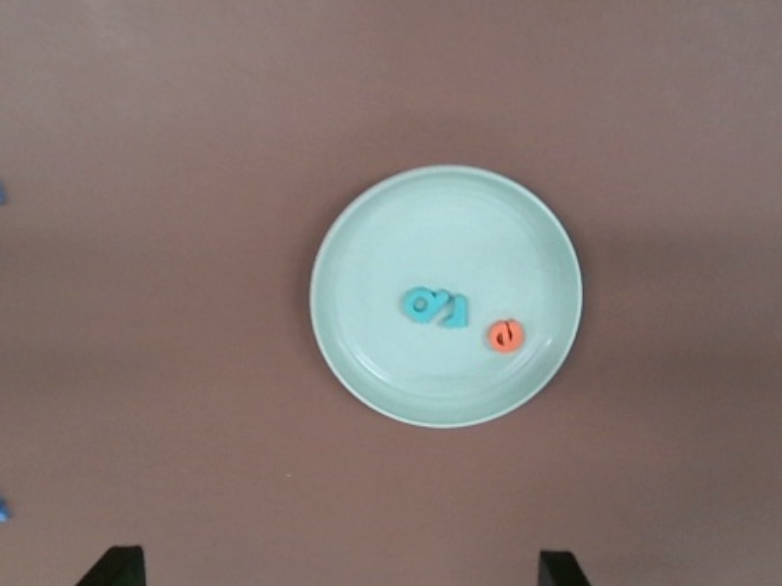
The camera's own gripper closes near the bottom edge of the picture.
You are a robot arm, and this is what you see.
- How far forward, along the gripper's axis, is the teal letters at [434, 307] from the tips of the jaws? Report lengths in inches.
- That'd be 13.8 inches.
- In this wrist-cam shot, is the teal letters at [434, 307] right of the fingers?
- yes
